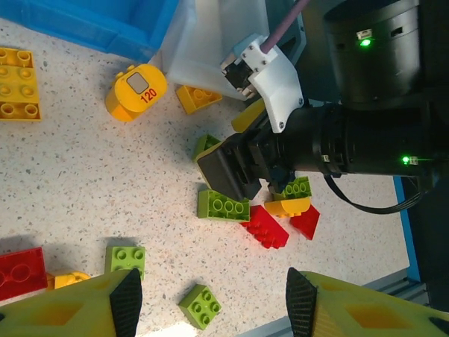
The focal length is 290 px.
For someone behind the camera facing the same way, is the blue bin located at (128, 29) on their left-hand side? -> yes
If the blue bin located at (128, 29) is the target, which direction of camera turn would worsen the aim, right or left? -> right
